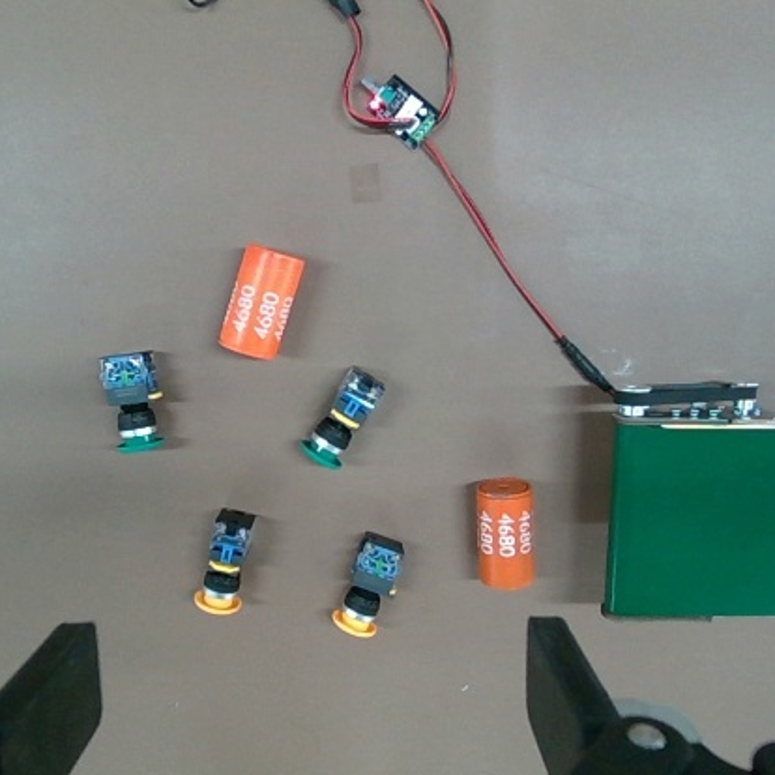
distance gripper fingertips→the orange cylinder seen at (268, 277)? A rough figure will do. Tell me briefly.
Measured from the fingertips, the orange cylinder seen at (268, 277) is 16 in away.

